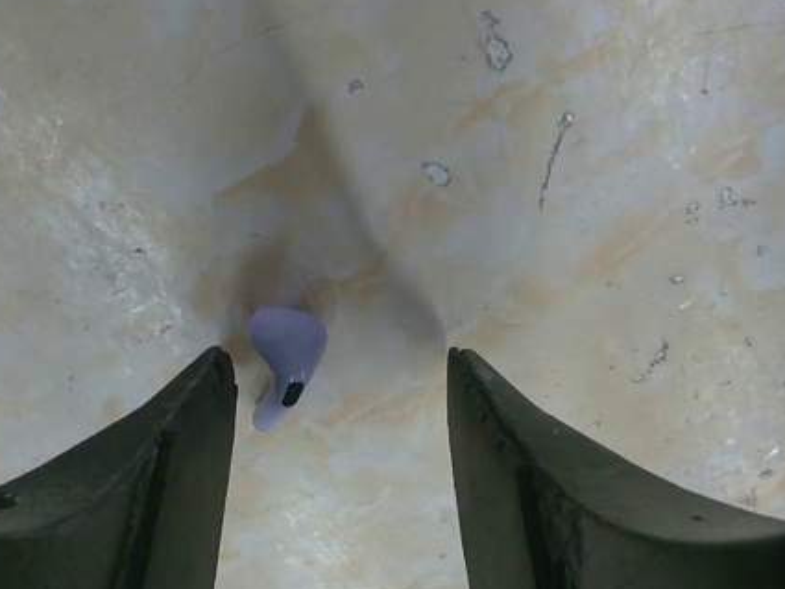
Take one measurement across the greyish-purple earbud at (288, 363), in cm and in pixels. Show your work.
Actual size: about 2.1 cm
Edge pixels: (285, 307), (291, 407)
Size in the image = sqrt((291 - 285)^2 + (407 - 307)^2) = 100 px
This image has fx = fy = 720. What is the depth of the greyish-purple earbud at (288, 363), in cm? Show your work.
Distance = focal length * actual size / size in the image = 720 * 2.1 / 100 = 15.1 cm
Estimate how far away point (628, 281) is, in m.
0.149
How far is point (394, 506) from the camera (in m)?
0.179
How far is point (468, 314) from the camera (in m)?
0.152
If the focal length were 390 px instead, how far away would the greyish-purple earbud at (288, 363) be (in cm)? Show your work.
Distance = focal length * actual size / size in the image = 390 * 2.1 / 100 = 8.2 cm
